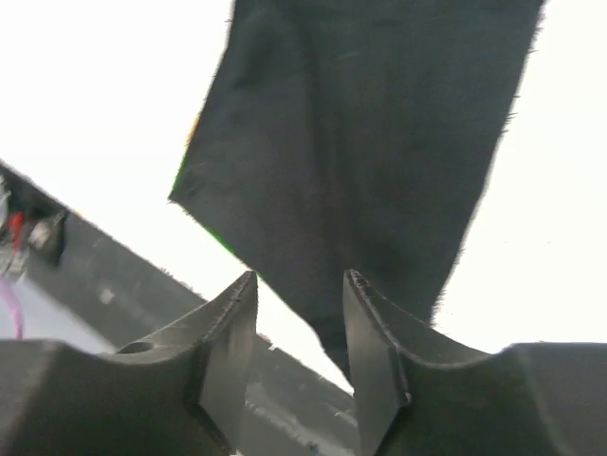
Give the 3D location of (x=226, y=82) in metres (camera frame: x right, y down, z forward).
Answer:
(-0.050, -0.096, 0.237)

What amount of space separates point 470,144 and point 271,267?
0.144 metres

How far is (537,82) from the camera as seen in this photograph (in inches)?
6.63

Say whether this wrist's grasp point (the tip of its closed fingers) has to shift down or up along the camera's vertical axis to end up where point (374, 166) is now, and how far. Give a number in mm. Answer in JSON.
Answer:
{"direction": "up", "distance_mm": 55}

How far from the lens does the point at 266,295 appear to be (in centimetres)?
26.5

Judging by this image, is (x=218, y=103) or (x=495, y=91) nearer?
(x=495, y=91)

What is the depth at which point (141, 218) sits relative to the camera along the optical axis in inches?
11.97

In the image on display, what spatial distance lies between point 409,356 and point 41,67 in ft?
1.272

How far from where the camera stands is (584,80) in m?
0.161

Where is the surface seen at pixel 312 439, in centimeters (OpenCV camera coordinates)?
(0.6, 15.5, 27.7)

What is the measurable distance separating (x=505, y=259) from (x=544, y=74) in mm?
89

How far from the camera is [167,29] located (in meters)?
0.251

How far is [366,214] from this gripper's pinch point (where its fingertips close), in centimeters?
8.0

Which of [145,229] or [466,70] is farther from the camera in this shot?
[145,229]

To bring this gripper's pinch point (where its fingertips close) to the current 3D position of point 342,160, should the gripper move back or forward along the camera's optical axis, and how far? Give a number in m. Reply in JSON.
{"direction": "forward", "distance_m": 0.063}

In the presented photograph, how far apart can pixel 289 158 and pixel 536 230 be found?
0.140 metres

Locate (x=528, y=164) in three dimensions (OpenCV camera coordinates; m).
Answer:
(0.108, -0.032, 0.177)

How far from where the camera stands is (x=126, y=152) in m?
0.294

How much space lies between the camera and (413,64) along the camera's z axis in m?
0.188

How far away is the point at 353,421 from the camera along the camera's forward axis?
0.257 meters

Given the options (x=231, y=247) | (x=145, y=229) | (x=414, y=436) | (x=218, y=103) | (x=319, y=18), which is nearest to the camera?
(x=414, y=436)

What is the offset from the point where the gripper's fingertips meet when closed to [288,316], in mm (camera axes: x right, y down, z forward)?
(-9, 40, 111)

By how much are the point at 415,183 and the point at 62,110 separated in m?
0.304

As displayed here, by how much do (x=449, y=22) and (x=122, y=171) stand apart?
0.838 feet

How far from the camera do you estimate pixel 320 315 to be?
0.778ft

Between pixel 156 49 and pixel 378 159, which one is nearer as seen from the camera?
pixel 378 159

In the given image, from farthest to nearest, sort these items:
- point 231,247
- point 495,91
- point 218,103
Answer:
1. point 231,247
2. point 218,103
3. point 495,91
